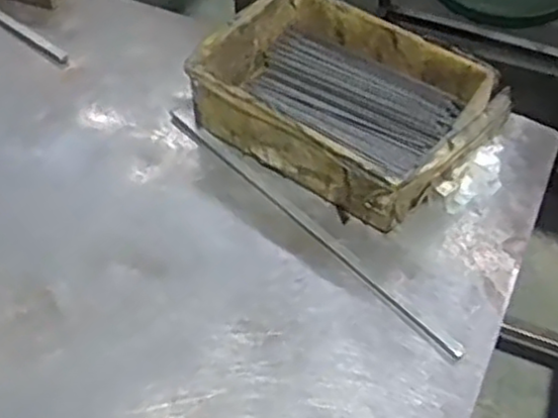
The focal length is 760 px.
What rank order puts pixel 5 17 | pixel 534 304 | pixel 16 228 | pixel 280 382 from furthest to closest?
pixel 534 304
pixel 5 17
pixel 16 228
pixel 280 382

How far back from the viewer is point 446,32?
5.741 feet

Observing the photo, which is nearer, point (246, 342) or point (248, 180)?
point (246, 342)

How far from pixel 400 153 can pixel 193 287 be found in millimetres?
234

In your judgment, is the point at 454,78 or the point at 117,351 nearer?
the point at 117,351

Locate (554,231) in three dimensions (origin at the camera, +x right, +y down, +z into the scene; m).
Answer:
(0.566, 0.047, 1.543)

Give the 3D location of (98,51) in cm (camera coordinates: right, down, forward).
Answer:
(-19.1, -16.7, 81.4)

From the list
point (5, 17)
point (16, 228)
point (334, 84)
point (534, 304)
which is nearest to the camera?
point (16, 228)

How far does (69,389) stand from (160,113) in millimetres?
296

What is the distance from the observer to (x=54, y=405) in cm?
56.4

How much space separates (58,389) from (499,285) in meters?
0.365

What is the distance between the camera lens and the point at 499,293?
0.627m

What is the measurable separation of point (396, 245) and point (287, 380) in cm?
15.7

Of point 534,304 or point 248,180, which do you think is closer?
point 248,180

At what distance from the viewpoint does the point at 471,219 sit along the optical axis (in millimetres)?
674

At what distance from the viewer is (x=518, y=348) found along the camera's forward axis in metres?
1.352

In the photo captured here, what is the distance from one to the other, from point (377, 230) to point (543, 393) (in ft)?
2.808

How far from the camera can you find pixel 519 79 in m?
1.820

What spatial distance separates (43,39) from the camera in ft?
2.699

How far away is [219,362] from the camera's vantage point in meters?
0.586

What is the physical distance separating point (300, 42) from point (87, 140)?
238mm

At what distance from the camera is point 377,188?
614 mm

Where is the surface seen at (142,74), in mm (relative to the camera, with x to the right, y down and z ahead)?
(-141, -139, 790)
